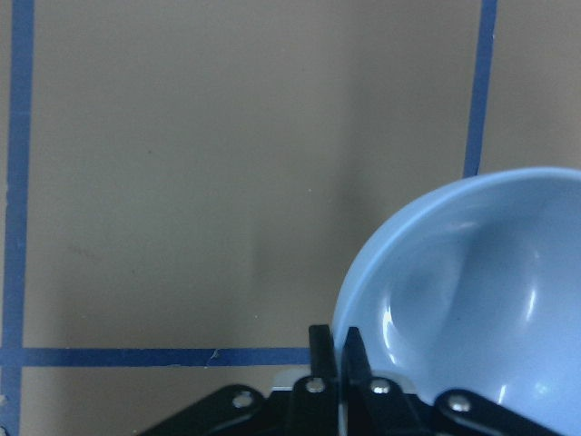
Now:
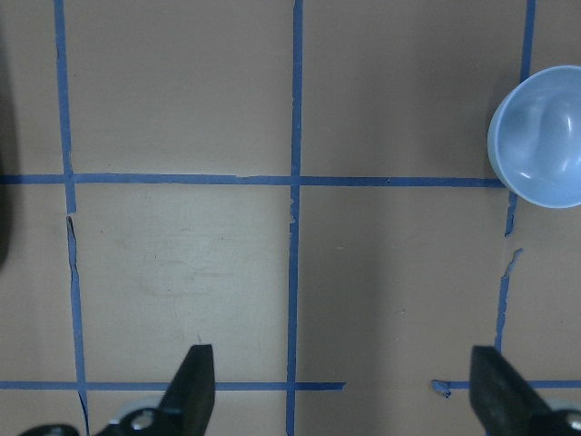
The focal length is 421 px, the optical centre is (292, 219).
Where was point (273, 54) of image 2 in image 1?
out of view
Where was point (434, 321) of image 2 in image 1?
out of view
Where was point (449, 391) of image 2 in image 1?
out of view
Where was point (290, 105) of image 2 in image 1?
[11, 205]
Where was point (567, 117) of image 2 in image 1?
[534, 247]
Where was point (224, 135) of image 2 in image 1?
out of view
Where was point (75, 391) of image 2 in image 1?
out of view
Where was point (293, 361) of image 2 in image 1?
out of view
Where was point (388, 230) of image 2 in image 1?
out of view
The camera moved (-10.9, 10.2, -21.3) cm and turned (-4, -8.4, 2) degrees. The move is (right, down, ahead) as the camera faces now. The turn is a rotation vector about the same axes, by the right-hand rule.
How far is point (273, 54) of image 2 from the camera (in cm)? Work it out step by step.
In image 1: out of view, so can't triangulate
Depth by eye ≈ 43.5 cm
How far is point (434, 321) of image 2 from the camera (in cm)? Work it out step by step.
In image 1: out of view, so can't triangulate
Depth by eye ≈ 48.5 cm
